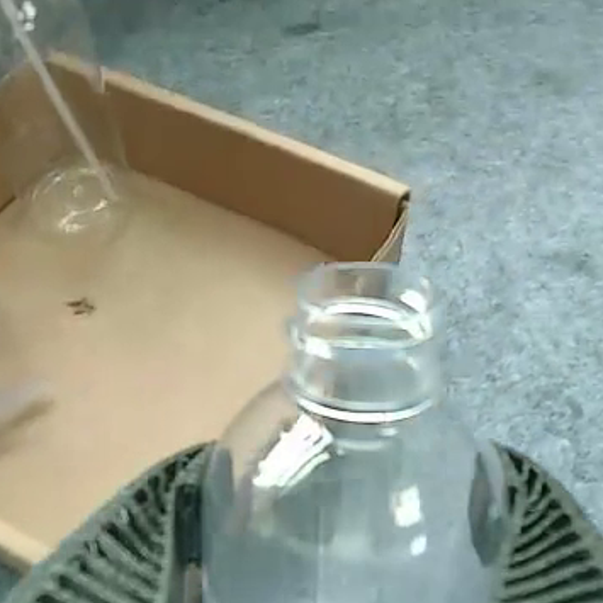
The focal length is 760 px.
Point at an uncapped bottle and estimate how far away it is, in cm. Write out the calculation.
Location: (354, 420)
Edge pixels: (202, 493), (505, 493)
Size in the image = 505 - 202 = 303 px
True size ~ 4.4 cm
Distance from the camera = focal length * true size / size in the image = 760 * 4.4 / 303 = 11.0 cm
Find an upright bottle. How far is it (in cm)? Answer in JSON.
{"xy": [354, 369], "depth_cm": 10.7}
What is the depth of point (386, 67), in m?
0.359
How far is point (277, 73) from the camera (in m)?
0.354
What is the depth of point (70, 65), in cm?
24.5
